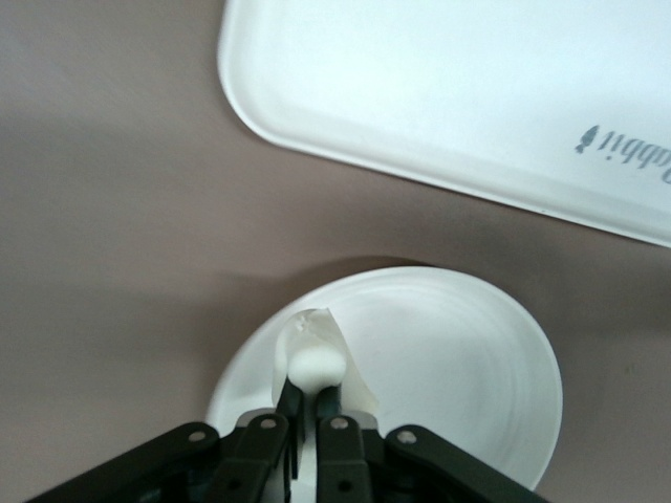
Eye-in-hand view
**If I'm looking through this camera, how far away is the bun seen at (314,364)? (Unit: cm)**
Roughly 13.4 cm.

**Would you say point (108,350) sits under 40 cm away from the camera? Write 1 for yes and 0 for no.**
1

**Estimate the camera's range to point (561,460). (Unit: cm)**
Roughly 27.0 cm from the viewpoint.

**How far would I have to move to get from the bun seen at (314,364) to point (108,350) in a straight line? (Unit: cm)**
Best guess: 13.4 cm.

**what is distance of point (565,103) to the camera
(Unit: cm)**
I'd estimate 20.7 cm.

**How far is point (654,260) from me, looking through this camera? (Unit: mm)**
241 mm or so.

